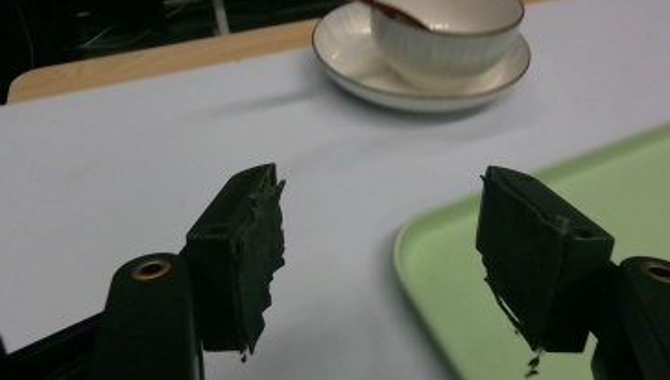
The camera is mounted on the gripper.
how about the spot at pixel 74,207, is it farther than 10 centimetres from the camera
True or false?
true

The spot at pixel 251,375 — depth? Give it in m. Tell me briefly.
The range from the camera to the spot at pixel 251,375 is 0.18 metres.

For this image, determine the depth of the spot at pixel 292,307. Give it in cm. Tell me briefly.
The camera sees the spot at pixel 292,307 at a depth of 20 centimetres.

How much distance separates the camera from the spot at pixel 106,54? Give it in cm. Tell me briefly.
The spot at pixel 106,54 appears at a camera distance of 167 centimetres.

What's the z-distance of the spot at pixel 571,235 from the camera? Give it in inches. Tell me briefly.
Looking through the camera, the spot at pixel 571,235 is about 3 inches away.

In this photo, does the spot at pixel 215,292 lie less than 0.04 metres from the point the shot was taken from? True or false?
false

